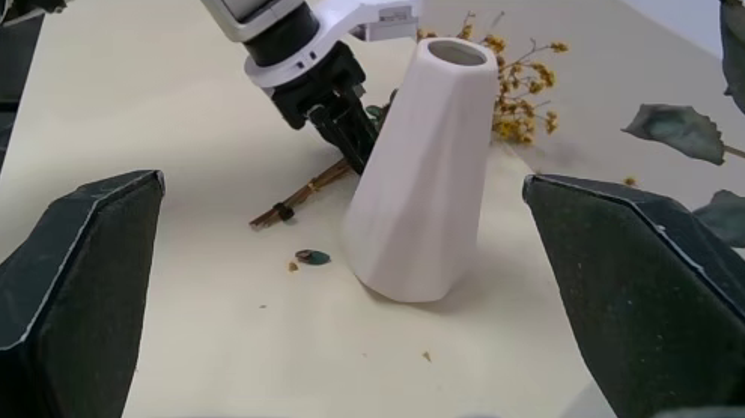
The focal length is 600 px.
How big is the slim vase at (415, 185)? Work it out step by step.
True span: about 14.8 cm
Opposite edges: (399, 301), (437, 38)
Span in pixels = sqrt((437 - 399)^2 + (301 - 38)^2) = 266 px
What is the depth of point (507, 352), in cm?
33.2
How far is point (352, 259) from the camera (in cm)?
34.9
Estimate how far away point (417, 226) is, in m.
0.315
